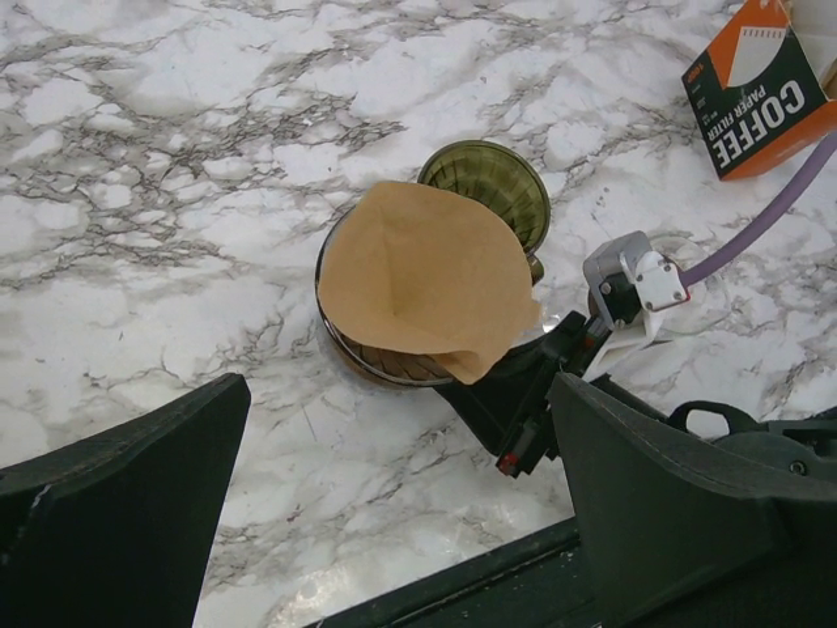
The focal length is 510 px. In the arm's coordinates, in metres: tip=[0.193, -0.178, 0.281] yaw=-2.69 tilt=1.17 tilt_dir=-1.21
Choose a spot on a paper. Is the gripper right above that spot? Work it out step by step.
Paper: at (425, 275)
Spot straight below the gripper: (343, 440)
Error right in the picture ≈ 0.028 m
Error up in the picture ≈ 0.072 m
Picture right, in the arm's axes = (cos(yaw), sin(yaw)) = (cos(-2.69), sin(-2.69)) = (-0.900, -0.436)
Picture up, in the arm's axes = (-sin(yaw), cos(yaw)) = (0.436, -0.900)
Move = error right × picture right + error up × picture up = 0.028 × (-0.900, -0.436) + 0.072 × (0.436, -0.900) = (0.006, -0.077) m
Goal = tip + move = (0.193, -0.178) + (0.006, -0.077) = (0.199, -0.255) m
Length of the move = √(0.006² + (-0.077)²) = 0.077 m
Lined up (within 0.02 m)? 0.077 ≥ 0.02, so no
